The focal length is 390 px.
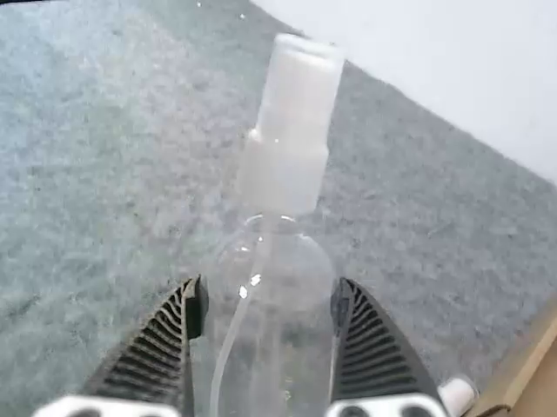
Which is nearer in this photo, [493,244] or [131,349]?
[131,349]

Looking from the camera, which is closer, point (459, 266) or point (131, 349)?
point (131, 349)

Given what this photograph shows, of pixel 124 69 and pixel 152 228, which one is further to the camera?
pixel 124 69

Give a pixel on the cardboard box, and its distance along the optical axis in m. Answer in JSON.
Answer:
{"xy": [522, 374], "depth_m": 0.197}

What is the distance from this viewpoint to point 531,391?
247 mm

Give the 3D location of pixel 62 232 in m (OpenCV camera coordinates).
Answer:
(-0.155, 0.016, 0.273)

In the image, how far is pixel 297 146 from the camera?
0.090 metres

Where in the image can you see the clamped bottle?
(278, 348)

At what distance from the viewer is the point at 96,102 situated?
0.381m

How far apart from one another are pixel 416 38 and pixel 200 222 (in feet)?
1.129

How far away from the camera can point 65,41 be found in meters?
0.453

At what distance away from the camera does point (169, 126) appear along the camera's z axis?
1.228 feet

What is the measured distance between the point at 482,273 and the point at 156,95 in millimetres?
347

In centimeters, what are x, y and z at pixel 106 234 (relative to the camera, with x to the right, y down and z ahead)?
(-12.7, 1.7, 27.8)

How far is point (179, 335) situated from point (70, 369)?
0.160m

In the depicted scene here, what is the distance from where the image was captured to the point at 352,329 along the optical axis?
0.101 meters

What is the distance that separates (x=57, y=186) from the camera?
301 millimetres

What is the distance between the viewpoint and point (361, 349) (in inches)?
3.66

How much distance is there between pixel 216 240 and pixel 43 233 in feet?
0.382
